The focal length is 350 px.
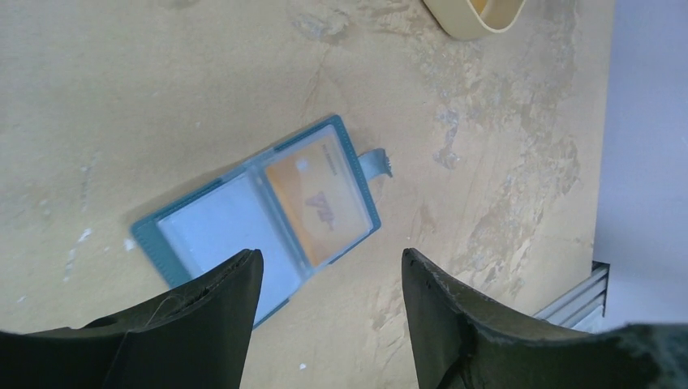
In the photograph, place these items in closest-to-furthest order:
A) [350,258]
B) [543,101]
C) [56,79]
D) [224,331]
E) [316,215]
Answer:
1. [224,331]
2. [56,79]
3. [316,215]
4. [350,258]
5. [543,101]

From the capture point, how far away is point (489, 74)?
358 millimetres

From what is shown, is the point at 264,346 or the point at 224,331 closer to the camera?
the point at 224,331

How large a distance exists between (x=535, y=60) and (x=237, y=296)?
1.398ft

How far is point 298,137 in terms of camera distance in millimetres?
247

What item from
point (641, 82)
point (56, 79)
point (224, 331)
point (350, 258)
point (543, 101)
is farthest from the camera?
point (641, 82)

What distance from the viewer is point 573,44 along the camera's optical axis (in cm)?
44.0

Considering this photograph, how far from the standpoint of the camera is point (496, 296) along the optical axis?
42.8 centimetres

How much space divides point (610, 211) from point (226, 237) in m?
0.603

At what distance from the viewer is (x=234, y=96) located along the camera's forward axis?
8.74 inches

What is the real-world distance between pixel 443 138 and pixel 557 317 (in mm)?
382

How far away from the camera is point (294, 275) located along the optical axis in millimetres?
250

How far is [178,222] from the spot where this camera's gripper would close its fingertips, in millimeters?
105

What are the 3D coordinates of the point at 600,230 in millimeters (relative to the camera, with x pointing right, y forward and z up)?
(419, 574, -54)

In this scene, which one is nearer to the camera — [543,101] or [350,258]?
[350,258]

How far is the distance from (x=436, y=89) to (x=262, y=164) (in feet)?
0.594

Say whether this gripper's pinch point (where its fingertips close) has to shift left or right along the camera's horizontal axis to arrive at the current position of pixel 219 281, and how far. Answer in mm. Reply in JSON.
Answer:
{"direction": "left", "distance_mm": 30}

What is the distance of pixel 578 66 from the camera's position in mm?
455

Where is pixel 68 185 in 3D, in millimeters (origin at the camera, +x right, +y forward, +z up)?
(-148, 182, 7)

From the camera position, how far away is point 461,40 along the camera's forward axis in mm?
328

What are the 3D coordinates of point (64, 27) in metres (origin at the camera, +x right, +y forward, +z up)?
(-0.142, 0.172, 0.085)

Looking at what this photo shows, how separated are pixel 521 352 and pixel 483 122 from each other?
1.150ft

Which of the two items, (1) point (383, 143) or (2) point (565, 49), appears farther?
(2) point (565, 49)

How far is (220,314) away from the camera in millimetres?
97

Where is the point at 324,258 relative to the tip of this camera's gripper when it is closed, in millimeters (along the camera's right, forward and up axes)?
(-11, 118, -21)

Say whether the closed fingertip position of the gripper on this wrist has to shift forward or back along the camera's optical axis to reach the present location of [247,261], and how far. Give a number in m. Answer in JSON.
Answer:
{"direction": "back", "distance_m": 0.026}

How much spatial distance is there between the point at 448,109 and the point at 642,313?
52.6 centimetres
